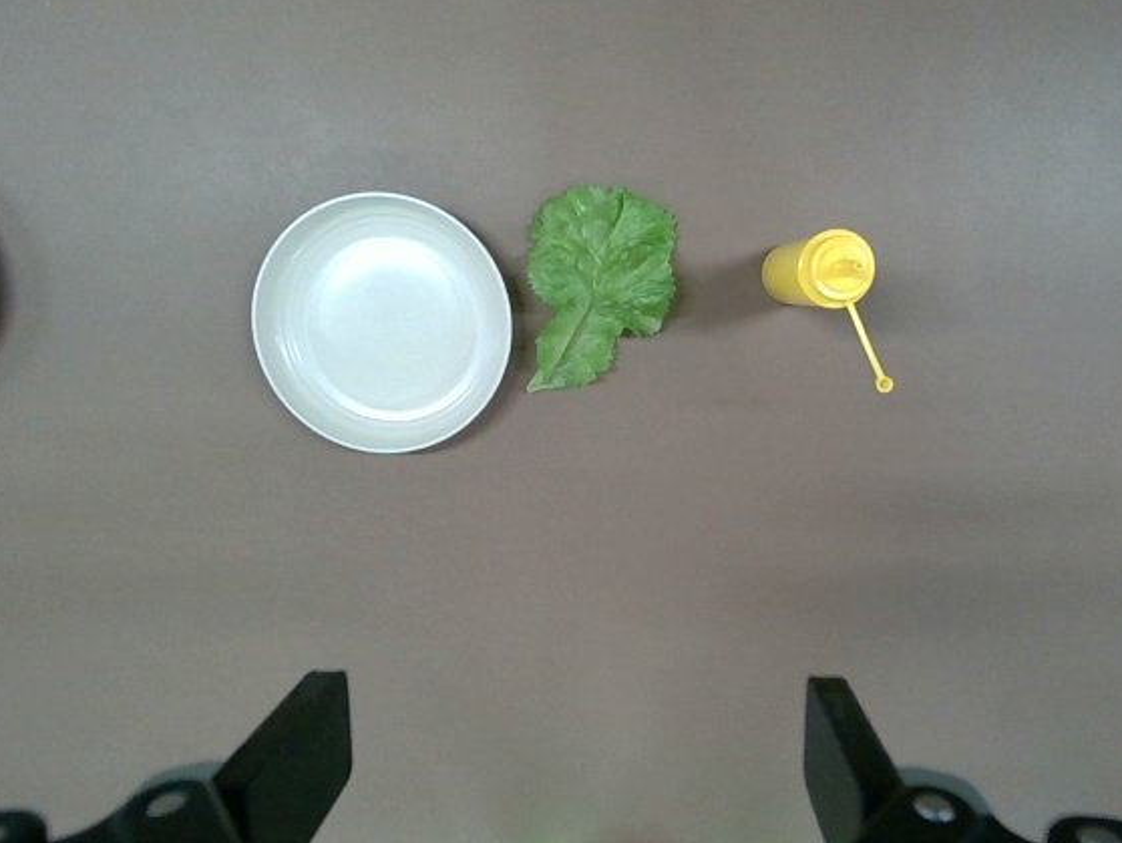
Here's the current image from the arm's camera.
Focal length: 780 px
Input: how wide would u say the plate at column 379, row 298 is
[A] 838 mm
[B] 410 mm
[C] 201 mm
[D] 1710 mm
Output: [C]
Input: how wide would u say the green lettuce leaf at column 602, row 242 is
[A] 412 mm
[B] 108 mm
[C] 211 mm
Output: [B]
